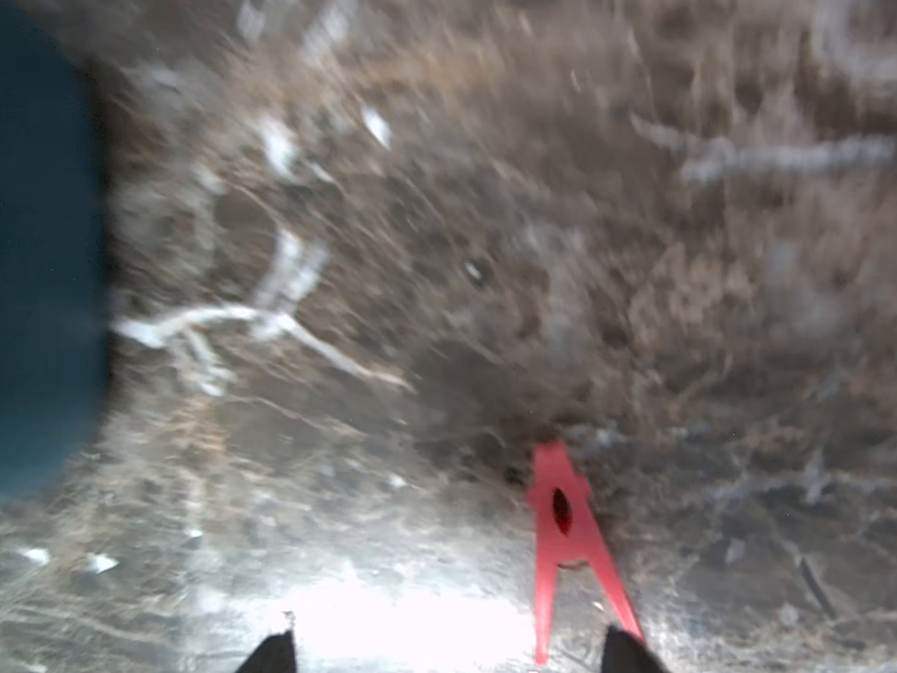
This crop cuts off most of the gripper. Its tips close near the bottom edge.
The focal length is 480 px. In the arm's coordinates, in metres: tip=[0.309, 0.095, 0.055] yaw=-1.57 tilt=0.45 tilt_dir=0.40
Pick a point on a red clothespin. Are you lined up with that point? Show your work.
Red clothespin: at (565, 523)
Where the gripper would land: (475, 554)
Gap right in the image ~ 0.025 m
Gap up in the image ~ 0.014 m
Image right, in the arm's axes = (cos(yaw), sin(yaw)) = (cos(-1.57), sin(-1.57)) = (0.001, -1.000)
Image up, in the arm's axes = (-sin(yaw), cos(yaw)) = (1.000, 0.001)
Move = gap right * image right + gap up * image up = 0.025 * (0.001, -1.000) + 0.014 * (1.000, 0.001) = (0.014, -0.025) m
Goal = tip + move = (0.309, 0.095) + (0.014, -0.025) = (0.323, 0.070) m
Length of the move = sqrt(0.014**2 + (-0.025)**2) = 0.029 m
Lined up (within 0.02 m)? 0.029 >= 0.02, so no
